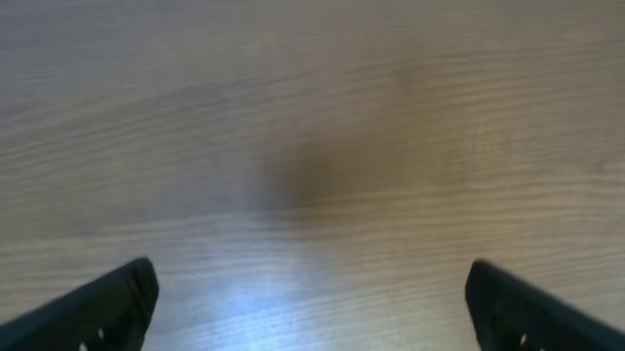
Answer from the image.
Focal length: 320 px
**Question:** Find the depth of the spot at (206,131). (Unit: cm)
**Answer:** 28.2 centimetres.

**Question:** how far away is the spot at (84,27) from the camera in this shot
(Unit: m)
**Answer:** 0.293 metres.

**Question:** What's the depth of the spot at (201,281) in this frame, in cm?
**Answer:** 26.5 centimetres.

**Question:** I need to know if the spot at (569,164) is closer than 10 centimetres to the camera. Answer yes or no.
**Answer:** No.

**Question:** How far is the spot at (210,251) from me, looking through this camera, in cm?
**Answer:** 26.9 centimetres.

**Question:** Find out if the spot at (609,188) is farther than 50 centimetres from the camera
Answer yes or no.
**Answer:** No.

